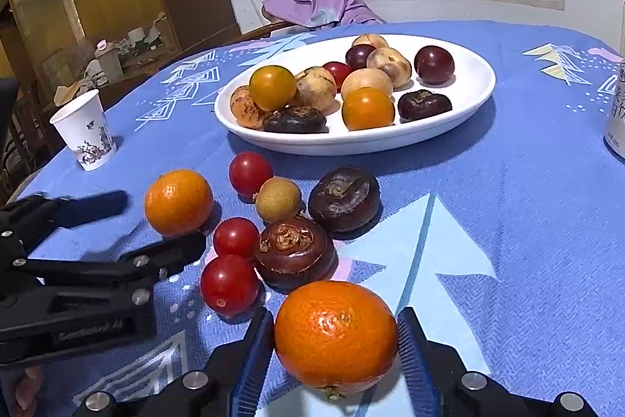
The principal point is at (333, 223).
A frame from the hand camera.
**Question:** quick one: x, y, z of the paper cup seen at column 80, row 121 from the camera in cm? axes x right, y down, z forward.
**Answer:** -29.2, -12.4, 29.3

